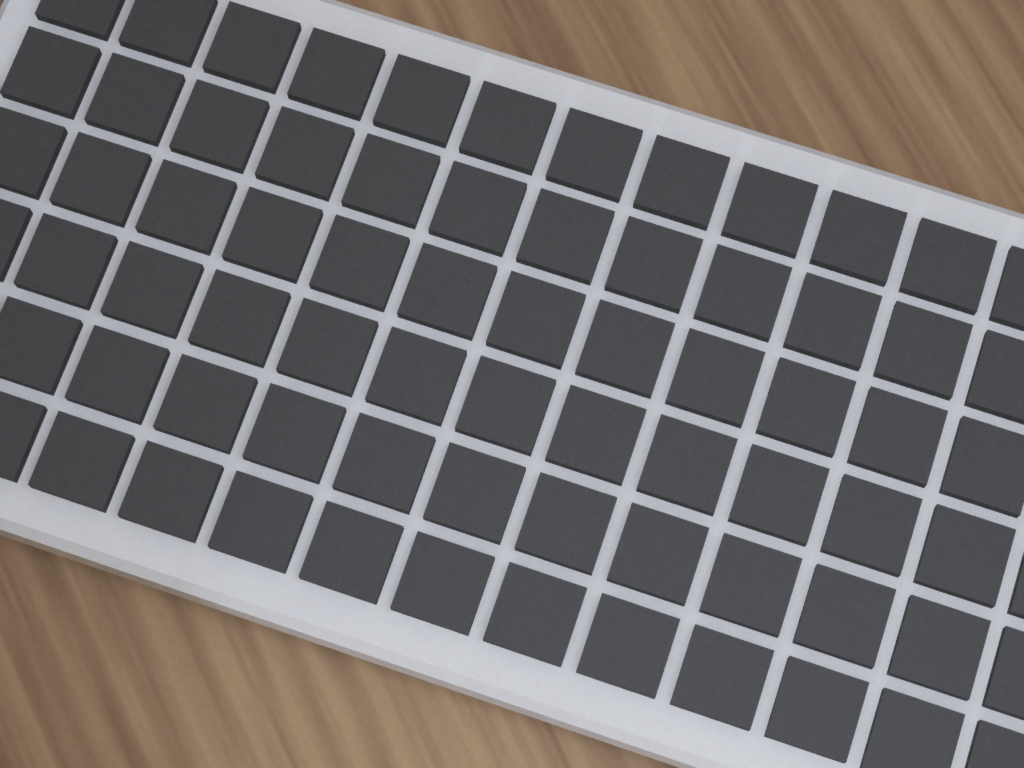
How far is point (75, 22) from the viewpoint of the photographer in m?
0.420

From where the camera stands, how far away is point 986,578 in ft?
1.271

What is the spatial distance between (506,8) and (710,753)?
16.9 cm

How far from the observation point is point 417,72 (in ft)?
1.369

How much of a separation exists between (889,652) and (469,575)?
0.272ft

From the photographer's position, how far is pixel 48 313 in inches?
15.85

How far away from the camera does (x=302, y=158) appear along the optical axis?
412 mm

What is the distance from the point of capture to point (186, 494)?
39.2 centimetres

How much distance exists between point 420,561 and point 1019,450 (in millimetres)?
120

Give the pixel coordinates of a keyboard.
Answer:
(514, 382)

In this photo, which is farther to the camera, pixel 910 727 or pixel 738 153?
pixel 738 153

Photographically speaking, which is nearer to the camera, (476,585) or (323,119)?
(476,585)

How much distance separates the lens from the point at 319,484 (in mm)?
396

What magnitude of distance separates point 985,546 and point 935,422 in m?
0.026

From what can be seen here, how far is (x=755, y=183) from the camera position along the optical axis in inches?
16.15

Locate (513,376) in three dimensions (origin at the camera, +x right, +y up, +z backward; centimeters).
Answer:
(0.0, 0.2, -39.9)

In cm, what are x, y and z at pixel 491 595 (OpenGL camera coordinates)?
(-0.4, -4.1, -39.0)
